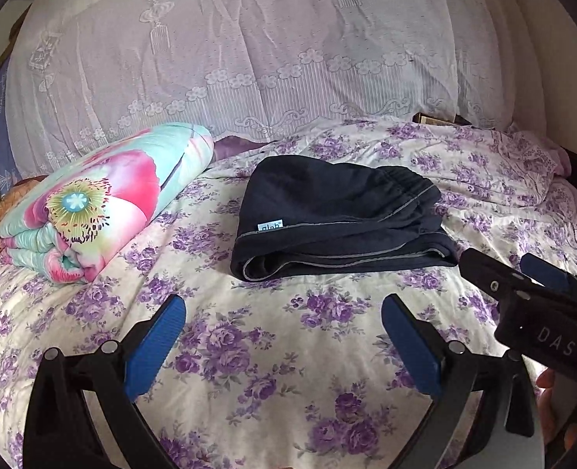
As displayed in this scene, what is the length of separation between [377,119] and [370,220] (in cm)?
29.3

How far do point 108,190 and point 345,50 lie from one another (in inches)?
19.41

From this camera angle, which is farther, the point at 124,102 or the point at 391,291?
the point at 124,102

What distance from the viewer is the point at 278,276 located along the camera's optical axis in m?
0.231

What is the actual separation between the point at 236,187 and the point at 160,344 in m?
0.361

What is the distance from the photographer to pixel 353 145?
407 mm

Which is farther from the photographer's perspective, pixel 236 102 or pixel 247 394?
pixel 236 102

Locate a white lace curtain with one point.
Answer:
[245, 52]

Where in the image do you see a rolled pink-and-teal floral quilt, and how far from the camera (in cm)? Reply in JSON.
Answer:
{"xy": [101, 204], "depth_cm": 21.4}

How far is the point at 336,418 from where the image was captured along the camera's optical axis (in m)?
0.112

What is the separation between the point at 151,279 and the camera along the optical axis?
0.733 ft

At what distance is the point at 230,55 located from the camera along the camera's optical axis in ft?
1.350

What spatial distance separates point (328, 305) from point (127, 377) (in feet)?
0.547

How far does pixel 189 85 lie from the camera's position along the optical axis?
0.443 m

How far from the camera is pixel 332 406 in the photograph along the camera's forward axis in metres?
0.120

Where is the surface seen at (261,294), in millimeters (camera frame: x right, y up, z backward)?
(-25, -54, -213)

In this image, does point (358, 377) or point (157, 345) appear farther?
point (358, 377)

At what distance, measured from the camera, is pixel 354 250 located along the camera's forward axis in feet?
0.739

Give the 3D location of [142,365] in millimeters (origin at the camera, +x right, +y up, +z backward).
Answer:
(-51, -47, -64)
